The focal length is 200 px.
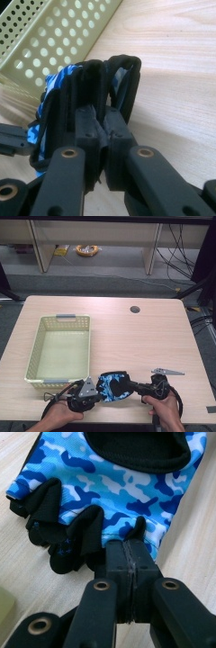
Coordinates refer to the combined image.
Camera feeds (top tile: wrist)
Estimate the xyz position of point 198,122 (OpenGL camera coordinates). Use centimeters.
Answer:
(6.1, -1.0, -14.6)

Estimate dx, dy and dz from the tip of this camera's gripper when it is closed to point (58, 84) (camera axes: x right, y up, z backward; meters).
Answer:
(-0.023, 0.022, -0.011)

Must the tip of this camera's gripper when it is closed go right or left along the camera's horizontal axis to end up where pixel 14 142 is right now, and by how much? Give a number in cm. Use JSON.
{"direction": "left", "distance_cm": 7.6}

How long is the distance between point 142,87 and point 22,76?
12.3 centimetres

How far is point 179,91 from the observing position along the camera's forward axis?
16.6cm

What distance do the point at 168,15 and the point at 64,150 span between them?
204mm

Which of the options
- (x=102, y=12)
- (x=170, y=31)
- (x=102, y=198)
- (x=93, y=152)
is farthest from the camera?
(x=102, y=12)

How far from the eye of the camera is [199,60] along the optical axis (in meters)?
0.172

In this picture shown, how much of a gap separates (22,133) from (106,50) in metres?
0.141

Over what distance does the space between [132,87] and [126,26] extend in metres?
0.159

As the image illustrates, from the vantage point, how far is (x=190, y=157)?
0.447 ft

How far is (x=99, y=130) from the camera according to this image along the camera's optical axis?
88mm

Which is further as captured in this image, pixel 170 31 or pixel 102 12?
pixel 102 12

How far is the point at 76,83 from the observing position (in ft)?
0.348

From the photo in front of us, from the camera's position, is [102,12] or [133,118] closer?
[133,118]

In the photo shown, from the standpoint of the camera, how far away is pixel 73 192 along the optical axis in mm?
51

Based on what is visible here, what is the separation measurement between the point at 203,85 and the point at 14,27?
1.155ft

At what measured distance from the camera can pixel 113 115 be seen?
9.6 cm

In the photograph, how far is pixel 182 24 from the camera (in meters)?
0.203

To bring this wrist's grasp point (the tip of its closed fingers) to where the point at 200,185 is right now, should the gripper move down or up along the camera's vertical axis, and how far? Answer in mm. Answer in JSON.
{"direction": "down", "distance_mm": 40}

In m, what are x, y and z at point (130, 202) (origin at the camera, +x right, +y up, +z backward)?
(0.008, -0.035, -0.073)

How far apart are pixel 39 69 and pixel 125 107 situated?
13.3 cm

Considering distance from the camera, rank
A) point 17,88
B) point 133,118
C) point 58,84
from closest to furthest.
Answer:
point 58,84, point 133,118, point 17,88

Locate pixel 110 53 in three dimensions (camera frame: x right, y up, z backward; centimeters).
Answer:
(0.2, 6.5, -23.6)

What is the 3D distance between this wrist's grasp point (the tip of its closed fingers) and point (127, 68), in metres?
0.035

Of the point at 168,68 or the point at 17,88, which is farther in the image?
the point at 17,88

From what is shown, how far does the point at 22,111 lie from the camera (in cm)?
27.3
